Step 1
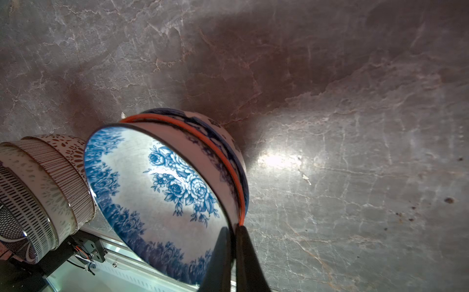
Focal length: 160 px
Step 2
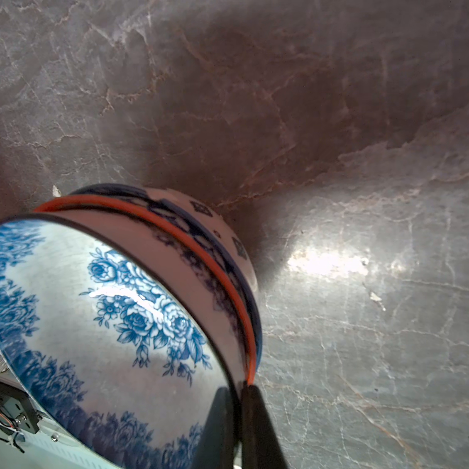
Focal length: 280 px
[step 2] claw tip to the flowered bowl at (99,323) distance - 9 cm
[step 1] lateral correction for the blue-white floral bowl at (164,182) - left
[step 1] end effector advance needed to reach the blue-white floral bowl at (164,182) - 6 cm
